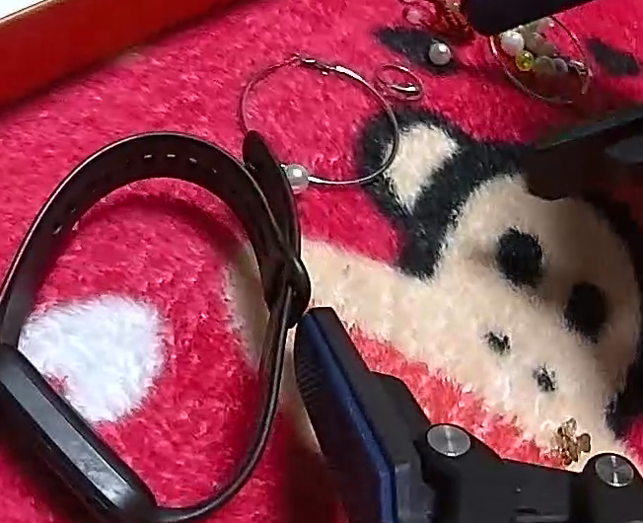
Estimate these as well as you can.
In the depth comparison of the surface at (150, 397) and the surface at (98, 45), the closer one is the surface at (150, 397).
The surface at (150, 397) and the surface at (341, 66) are 4.9 in apart.
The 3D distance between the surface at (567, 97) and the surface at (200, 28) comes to 5.8 in.
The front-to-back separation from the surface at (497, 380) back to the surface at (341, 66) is 1.7 in.
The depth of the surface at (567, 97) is 8.9 in.
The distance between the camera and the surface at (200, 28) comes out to 7.3 in.
